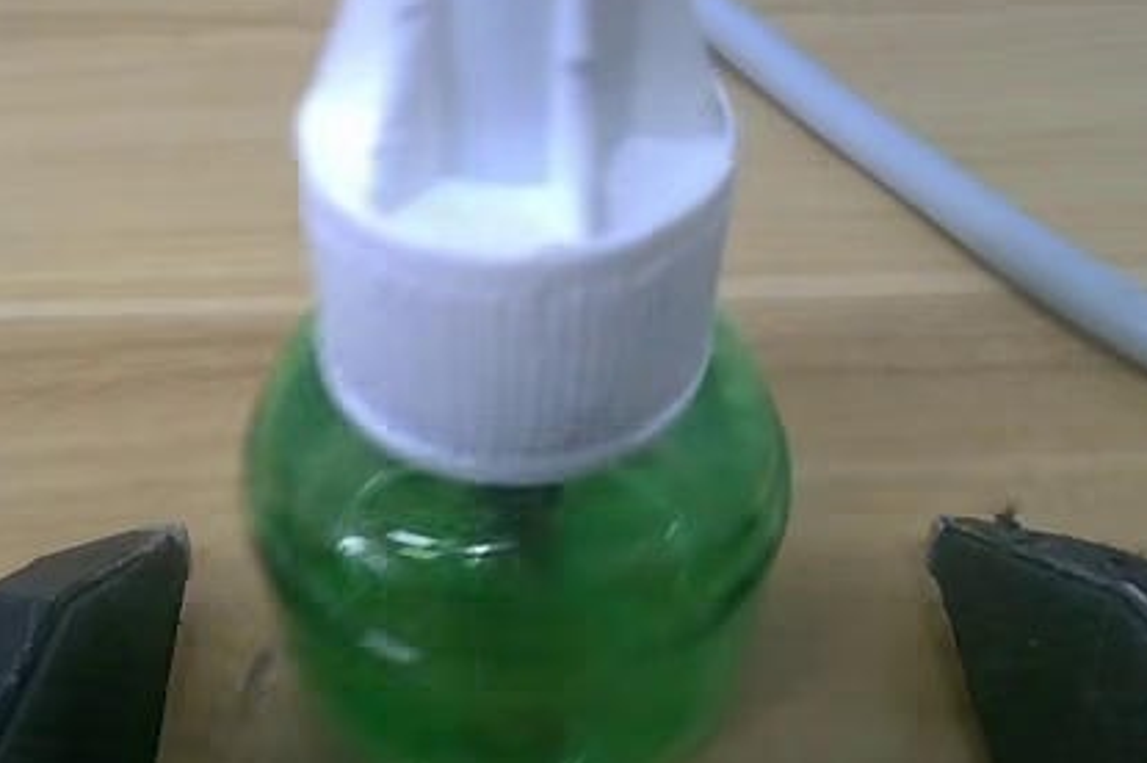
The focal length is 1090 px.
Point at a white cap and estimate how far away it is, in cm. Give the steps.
Location: (515, 125)
Endpoints: (299, 146), (733, 146)
Size in the image = 733 - 299 = 434 px
Actual size: about 2.3 cm
Depth = focal length * actual size / size in the image = 1090 * 2.3 / 434 = 5.8 cm
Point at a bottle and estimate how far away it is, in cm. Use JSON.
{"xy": [520, 454], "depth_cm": 6.2}
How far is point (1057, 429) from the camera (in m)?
0.118
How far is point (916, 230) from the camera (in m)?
0.139
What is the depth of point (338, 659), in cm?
8.0
